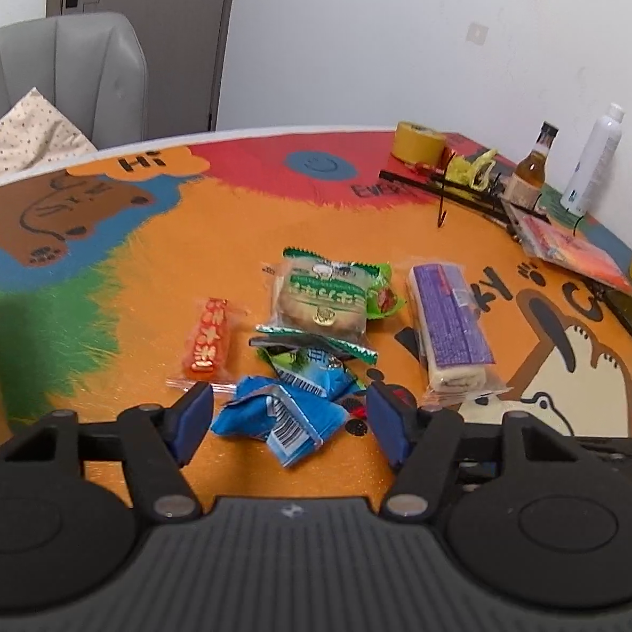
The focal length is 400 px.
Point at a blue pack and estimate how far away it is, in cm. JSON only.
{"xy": [293, 421], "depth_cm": 19.0}
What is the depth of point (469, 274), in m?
0.368
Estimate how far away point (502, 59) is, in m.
0.725
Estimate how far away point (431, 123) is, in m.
0.969
